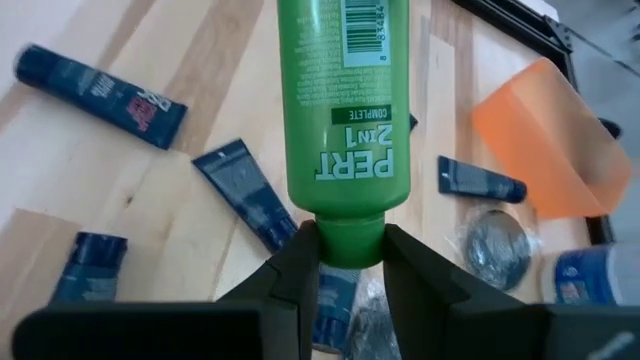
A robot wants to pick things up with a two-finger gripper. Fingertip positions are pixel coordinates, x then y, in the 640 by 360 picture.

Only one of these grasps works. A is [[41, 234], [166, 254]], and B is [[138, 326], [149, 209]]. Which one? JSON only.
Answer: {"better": "A", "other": "slips"}

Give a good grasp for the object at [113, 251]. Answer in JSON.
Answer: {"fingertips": [[51, 262], [141, 273]]}

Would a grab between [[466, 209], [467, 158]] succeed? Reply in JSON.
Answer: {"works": true}

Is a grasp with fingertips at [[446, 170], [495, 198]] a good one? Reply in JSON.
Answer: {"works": false, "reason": "finger_hits_object"}

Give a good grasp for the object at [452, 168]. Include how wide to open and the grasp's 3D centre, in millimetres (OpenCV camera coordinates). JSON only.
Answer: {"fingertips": [[483, 160], [486, 219]], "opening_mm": 77, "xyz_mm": [191, 8, 376]}

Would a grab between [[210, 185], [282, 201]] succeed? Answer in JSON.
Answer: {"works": false, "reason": "slips"}

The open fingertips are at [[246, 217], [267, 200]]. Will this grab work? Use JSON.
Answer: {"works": false, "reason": "too_narrow"}

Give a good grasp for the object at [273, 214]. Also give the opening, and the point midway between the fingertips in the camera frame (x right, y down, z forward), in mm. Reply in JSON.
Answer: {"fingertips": [[216, 214], [274, 175]], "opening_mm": 59, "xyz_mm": [-59, 9, 263]}

